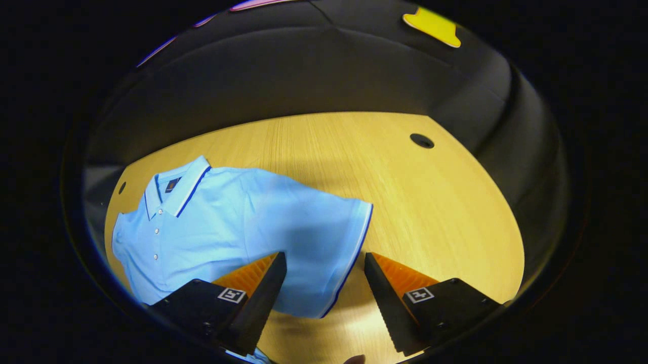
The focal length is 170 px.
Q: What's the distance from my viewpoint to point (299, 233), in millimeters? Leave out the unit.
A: 151
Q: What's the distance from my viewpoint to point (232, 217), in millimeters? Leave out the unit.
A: 160
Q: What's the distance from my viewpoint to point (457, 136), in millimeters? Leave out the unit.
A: 355
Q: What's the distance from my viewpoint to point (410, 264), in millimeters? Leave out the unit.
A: 125
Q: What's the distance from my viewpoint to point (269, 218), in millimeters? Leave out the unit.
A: 162
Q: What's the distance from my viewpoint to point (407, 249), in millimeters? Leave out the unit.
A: 135
